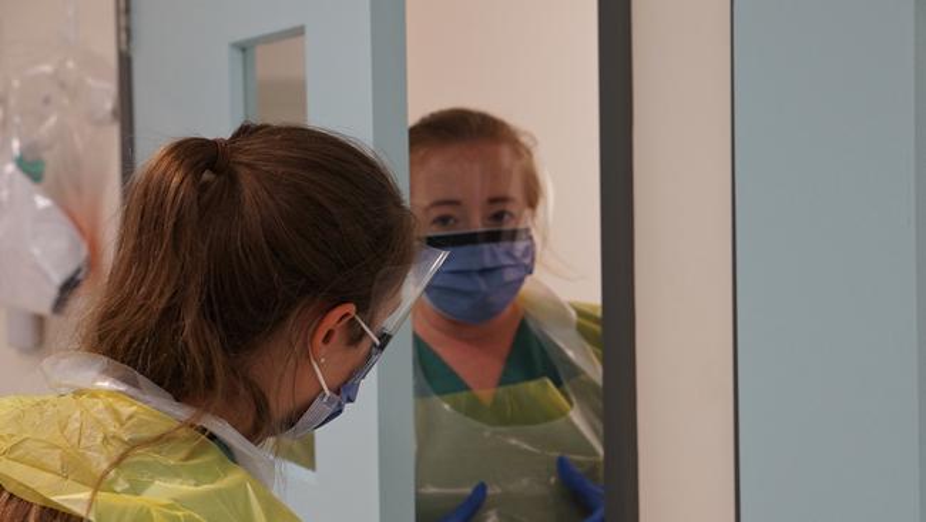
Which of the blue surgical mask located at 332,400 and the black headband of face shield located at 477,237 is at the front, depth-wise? blue surgical mask
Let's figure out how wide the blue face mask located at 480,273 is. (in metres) 0.14
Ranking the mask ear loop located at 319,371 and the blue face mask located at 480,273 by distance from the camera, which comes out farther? blue face mask
